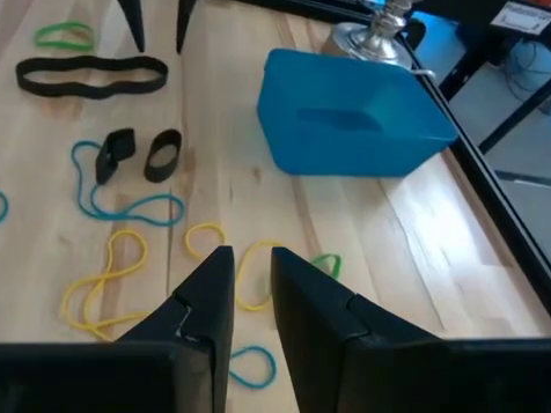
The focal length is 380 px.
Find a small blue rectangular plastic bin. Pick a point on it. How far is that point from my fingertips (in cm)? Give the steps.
Where the fingertips would meet: at (261, 266), depth ~ 10.9 cm
Small blue rectangular plastic bin: at (369, 118), depth ~ 47.6 cm
Forward = object depth - fingertip depth = 47.6 - 10.9 = 36.7 cm
Right of the fingertips ~ 17.3 cm
Down from the fingertips ~ -12.4 cm
Distance = sqrt(forward**2 + right**2 + down**2) = sqrt(36.7**2 + 17.3**2 + (-12.4)**2) = 42.4 cm
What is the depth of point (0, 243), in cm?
26.2
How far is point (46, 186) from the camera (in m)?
0.299
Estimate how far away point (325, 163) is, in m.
0.372
